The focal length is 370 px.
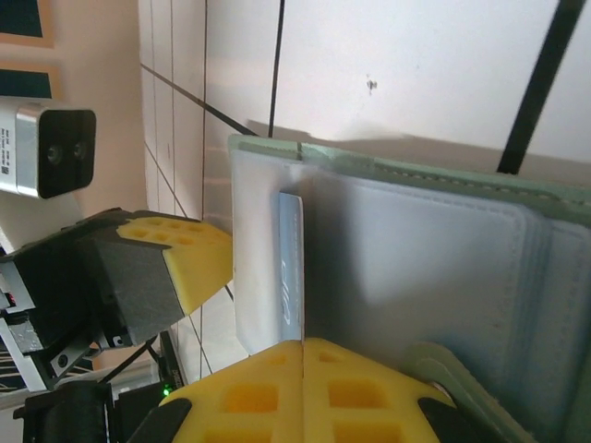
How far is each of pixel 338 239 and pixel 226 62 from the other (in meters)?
0.129

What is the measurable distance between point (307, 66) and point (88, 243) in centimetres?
12.9

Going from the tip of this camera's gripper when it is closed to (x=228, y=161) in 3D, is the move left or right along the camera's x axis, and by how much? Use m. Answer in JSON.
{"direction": "left", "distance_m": 0.038}

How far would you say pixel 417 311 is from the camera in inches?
3.09

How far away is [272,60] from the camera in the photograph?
140 millimetres

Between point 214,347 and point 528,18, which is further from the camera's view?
point 214,347

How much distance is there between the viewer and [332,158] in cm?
11.0

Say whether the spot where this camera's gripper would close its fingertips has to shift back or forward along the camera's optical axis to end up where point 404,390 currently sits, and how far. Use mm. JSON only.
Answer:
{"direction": "back", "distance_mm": 28}

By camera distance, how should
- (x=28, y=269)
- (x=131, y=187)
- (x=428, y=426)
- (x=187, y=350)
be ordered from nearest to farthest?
(x=428, y=426)
(x=28, y=269)
(x=187, y=350)
(x=131, y=187)

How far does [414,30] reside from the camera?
0.261 feet

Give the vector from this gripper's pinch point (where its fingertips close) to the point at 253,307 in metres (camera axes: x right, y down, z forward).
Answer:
(-0.019, -0.002, 0.051)

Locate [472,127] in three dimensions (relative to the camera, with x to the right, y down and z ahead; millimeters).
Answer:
(34, -19, 70)

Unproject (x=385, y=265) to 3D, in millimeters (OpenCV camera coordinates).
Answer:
(21, 9, 86)

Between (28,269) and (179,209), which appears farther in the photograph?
(179,209)

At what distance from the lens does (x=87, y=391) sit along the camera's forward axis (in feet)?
1.251

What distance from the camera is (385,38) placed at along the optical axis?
3.44 inches

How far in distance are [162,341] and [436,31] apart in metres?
0.493

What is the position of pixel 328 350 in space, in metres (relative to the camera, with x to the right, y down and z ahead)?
(0.007, 0.028, 0.082)

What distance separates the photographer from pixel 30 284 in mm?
152

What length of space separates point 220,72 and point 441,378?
7.16 inches

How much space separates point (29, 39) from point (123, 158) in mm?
183

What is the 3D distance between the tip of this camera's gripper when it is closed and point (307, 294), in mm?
30

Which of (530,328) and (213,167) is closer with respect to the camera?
(530,328)

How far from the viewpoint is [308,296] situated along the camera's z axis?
0.393ft

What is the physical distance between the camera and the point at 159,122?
1.270 ft

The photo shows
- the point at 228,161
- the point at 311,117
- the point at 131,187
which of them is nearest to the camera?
the point at 311,117
